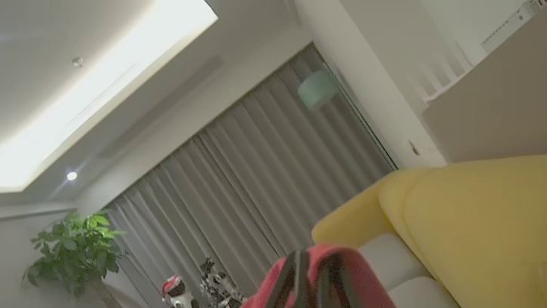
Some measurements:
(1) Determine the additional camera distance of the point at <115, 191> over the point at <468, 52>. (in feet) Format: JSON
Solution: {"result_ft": 8.4}
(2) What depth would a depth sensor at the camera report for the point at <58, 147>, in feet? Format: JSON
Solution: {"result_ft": 10.9}
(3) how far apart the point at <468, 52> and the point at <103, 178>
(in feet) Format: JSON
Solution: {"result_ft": 12.1}
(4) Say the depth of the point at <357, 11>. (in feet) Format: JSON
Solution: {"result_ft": 5.7}
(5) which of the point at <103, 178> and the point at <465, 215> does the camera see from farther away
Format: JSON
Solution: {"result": "point at <103, 178>"}
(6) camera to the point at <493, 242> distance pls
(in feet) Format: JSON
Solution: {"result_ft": 1.6}
